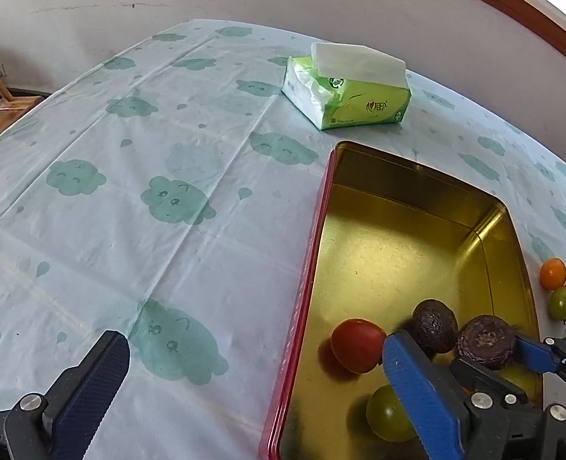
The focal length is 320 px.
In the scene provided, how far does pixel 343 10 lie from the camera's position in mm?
672

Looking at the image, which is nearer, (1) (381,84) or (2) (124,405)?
(2) (124,405)

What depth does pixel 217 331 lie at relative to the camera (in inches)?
7.41

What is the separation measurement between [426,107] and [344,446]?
480 mm

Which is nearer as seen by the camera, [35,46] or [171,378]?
[171,378]

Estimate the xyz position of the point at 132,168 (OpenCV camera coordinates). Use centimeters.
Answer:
(-13.4, -5.6, 26.1)

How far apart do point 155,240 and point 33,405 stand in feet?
0.57

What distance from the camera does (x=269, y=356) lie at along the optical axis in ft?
0.60

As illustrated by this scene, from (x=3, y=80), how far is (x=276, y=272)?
2.09 meters

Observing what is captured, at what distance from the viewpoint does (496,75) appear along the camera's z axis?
637 millimetres

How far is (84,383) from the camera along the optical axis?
0.07m

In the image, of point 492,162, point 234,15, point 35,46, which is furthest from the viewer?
point 35,46

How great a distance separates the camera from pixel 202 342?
0.596ft

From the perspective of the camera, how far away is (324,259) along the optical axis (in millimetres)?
235

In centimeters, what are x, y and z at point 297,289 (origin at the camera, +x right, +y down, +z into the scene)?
(1.0, 4.0, 21.6)

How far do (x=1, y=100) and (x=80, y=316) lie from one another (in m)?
1.32

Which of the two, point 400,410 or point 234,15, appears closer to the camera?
point 400,410

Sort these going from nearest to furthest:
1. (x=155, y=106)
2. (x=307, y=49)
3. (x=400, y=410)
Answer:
(x=400, y=410) → (x=155, y=106) → (x=307, y=49)

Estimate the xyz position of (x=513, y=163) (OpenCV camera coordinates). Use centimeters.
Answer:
(37.9, -11.1, 41.6)

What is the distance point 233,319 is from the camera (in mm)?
195

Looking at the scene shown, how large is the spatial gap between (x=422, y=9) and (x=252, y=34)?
0.45 m

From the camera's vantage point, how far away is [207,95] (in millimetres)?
357

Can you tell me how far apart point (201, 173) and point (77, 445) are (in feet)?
0.78
